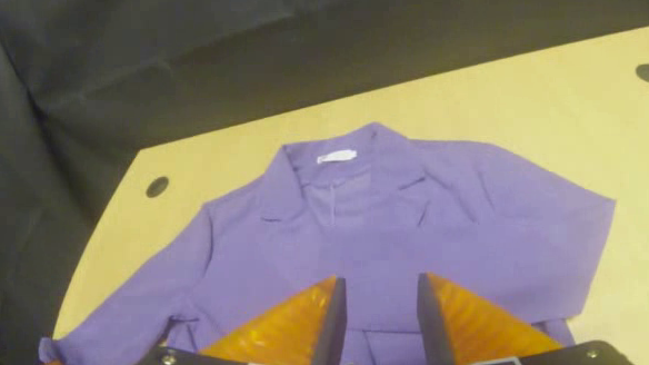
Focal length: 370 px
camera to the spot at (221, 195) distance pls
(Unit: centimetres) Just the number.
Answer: 51.8
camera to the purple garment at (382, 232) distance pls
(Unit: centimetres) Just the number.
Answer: 36.3
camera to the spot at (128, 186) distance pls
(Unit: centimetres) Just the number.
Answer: 64.0
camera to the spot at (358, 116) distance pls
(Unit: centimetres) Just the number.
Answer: 55.3
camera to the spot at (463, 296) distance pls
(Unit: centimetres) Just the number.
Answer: 13.0
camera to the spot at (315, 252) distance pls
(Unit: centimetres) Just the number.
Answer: 37.3
